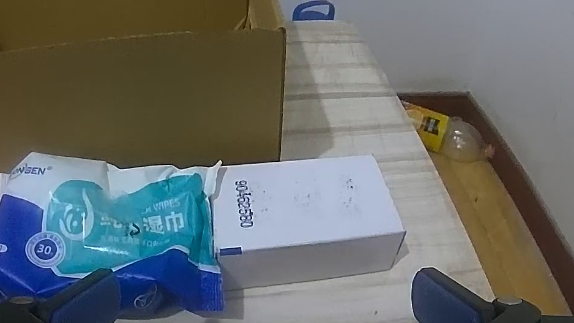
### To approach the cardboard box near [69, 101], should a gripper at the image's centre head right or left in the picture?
Left

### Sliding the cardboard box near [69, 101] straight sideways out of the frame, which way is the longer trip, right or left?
Right

